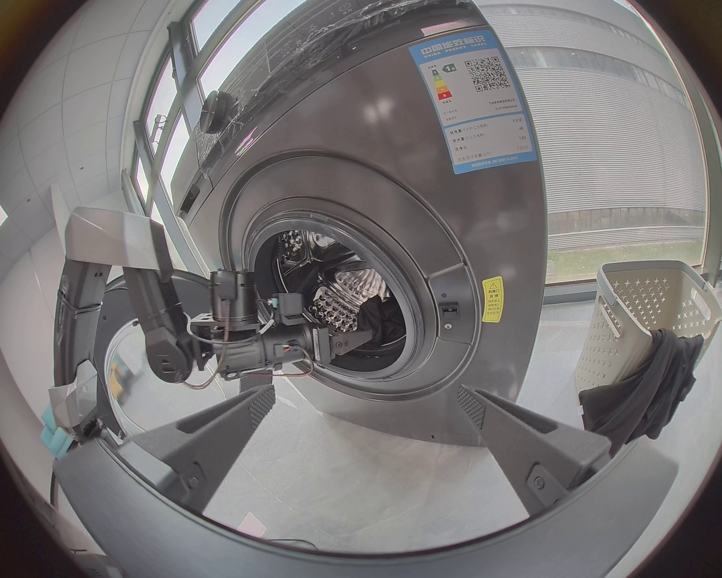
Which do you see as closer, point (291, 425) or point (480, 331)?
point (480, 331)

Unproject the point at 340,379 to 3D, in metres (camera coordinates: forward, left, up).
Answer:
(0.415, 0.047, -0.206)

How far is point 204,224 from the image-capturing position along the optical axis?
11.94 inches

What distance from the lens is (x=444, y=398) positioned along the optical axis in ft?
0.96

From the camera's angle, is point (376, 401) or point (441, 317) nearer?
point (441, 317)

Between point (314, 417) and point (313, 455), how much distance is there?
0.15 m

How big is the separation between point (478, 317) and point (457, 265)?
6.7 centimetres

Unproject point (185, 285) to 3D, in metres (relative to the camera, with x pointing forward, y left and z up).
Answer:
(0.293, 0.336, 0.007)

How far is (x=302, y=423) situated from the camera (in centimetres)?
62.5

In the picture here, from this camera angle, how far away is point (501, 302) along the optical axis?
17.0 cm

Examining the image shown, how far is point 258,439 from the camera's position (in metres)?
0.60

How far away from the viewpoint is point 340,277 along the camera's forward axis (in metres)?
0.64

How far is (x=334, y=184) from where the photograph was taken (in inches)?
7.07

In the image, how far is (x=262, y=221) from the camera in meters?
0.25

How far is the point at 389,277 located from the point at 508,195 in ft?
0.46

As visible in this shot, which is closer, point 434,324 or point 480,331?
point 480,331

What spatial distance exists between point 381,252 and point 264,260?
9.27 inches

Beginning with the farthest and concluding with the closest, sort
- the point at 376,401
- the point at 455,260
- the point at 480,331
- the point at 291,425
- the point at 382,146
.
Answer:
1. the point at 291,425
2. the point at 376,401
3. the point at 480,331
4. the point at 455,260
5. the point at 382,146

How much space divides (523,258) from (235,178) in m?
0.34

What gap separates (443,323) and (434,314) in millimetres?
16

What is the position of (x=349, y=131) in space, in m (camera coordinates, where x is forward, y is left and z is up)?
(0.140, 0.010, 0.135)

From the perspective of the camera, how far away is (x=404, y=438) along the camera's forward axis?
47.8cm

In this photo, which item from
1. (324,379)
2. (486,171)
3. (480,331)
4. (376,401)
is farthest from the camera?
(324,379)
